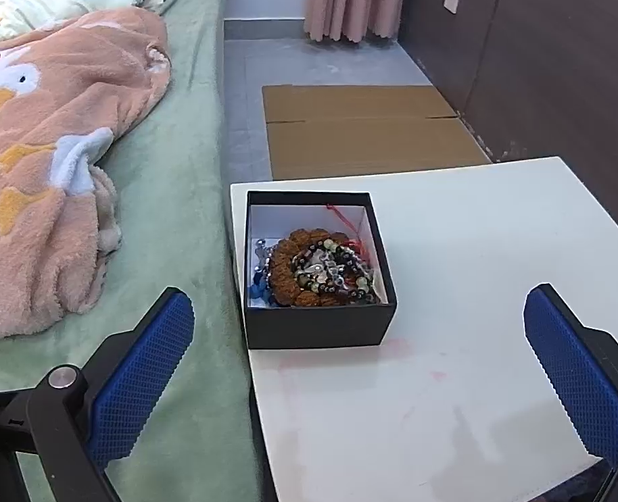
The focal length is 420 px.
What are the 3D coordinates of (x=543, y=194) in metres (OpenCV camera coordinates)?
(0.289, -0.061, 0.452)

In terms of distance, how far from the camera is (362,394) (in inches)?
11.77

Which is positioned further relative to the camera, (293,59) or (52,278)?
(293,59)

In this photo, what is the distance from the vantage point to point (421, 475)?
25.7 cm

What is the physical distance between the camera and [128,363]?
0.085m

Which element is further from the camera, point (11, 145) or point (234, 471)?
point (11, 145)

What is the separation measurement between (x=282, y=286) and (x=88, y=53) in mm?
431

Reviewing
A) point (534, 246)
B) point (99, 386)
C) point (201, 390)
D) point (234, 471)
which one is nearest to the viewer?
point (99, 386)

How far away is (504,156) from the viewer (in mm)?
1152

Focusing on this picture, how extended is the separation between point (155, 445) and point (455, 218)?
14.08 inches

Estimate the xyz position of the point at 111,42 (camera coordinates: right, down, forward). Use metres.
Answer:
(-0.301, -0.288, 0.505)

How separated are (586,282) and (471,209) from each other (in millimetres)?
154

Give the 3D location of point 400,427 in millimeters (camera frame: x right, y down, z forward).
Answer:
(63, 132, 282)

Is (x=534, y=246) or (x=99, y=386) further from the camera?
(x=534, y=246)

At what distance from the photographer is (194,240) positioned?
0.389 metres

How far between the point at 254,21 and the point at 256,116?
670mm

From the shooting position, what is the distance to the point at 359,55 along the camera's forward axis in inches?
65.33

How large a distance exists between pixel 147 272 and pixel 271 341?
136 mm

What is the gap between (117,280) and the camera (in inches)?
13.74

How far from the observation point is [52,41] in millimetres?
448

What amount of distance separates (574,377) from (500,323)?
0.286m

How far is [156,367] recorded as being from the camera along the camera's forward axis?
9.6 cm

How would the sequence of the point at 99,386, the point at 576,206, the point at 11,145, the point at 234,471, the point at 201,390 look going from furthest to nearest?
the point at 576,206
the point at 11,145
the point at 201,390
the point at 234,471
the point at 99,386
